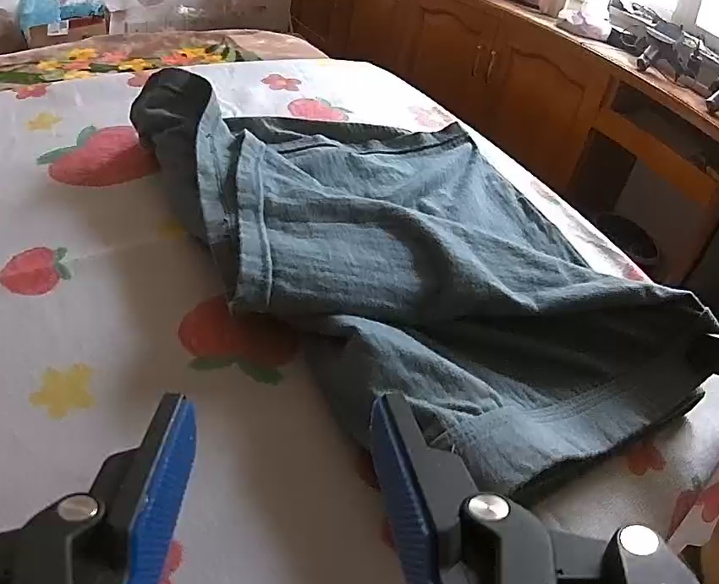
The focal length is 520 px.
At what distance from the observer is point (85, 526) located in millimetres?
66

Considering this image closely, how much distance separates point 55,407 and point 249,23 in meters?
2.194

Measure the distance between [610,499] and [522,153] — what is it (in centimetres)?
137.0

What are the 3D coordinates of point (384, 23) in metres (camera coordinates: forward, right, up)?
(1.679, 0.113, 0.952)

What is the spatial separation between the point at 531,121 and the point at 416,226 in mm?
1296

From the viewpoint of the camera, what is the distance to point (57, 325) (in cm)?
18.9

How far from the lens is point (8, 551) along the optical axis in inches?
2.39

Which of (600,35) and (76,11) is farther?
(76,11)

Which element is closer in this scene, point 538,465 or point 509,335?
point 538,465

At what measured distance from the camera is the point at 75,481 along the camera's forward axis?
14.6 centimetres

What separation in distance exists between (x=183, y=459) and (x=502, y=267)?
0.174 metres

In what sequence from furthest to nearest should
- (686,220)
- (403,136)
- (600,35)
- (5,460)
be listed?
(686,220) > (600,35) > (403,136) > (5,460)

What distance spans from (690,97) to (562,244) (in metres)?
1.122

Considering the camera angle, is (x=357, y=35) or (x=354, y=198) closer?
(x=354, y=198)

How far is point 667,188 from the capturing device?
142.1 centimetres

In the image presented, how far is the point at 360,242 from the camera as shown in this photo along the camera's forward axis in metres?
0.221

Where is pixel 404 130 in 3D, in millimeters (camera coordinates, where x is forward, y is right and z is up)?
(363, 35, 116)

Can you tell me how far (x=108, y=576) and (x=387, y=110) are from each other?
1.343 feet

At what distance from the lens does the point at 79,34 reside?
1.431 m

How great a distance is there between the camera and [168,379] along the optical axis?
0.186 metres

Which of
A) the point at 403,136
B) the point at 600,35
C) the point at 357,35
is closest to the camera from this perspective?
the point at 403,136

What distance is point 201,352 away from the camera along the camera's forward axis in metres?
0.200

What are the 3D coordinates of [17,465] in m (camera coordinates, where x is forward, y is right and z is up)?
(0.143, -0.115, -0.061)
